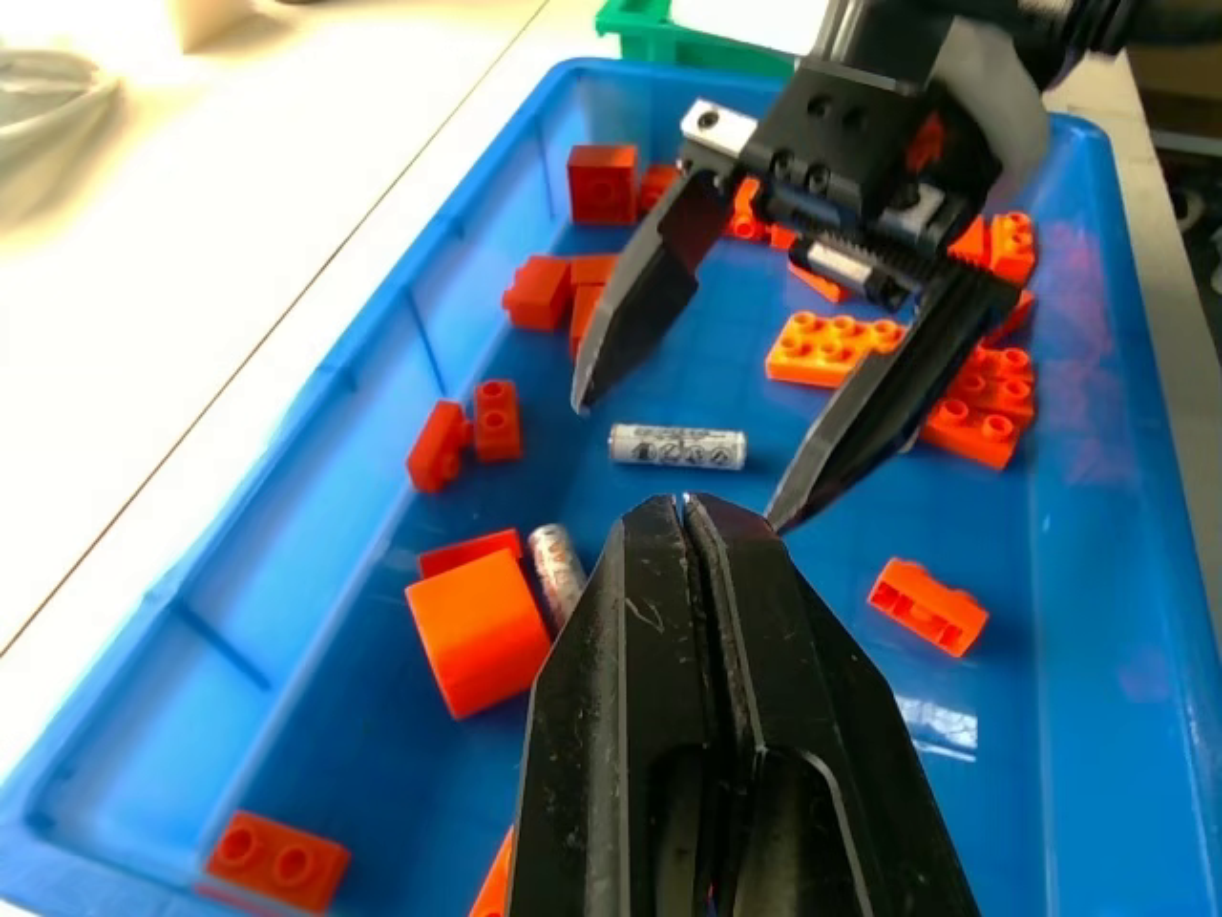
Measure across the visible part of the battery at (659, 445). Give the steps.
True span: about 4.5 cm
Edges: (607, 442), (746, 452)
Span in pixels = sqrt((746 - 607)^2 + (452 - 442)^2) = 139 px
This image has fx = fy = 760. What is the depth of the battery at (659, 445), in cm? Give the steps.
Depth = focal length * true span / span in pixels = 760 * 4.5 / 139 = 24.6 cm
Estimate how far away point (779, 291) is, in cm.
30.7
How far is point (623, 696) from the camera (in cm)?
6.0
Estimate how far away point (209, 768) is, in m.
0.183
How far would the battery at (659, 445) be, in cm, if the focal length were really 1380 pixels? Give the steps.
Depth = focal length * true span / span in pixels = 1380 * 4.5 / 139 = 44.7 cm
